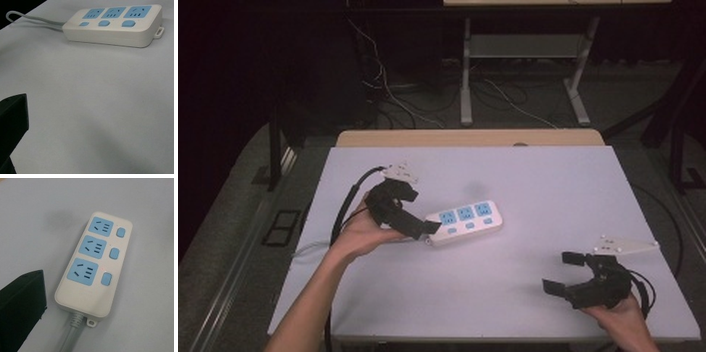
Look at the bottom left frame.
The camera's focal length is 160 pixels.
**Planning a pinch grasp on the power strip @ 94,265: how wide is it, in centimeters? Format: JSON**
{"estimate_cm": 6.9}

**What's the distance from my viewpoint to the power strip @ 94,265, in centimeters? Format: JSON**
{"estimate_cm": 21.6}

